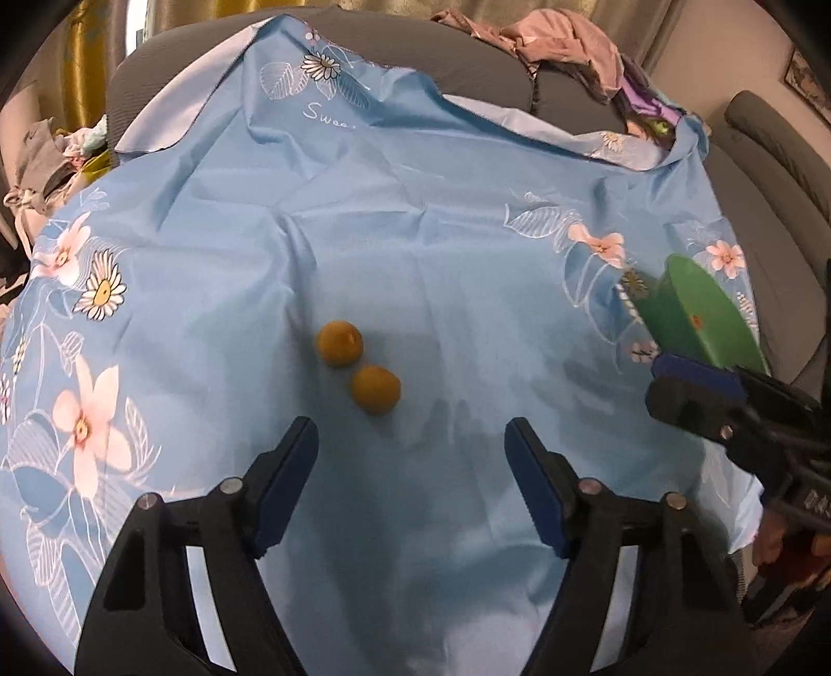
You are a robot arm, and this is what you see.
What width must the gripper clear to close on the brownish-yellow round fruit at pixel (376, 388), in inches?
1.1 inches
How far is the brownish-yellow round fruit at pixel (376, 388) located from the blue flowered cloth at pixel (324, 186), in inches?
7.2 inches
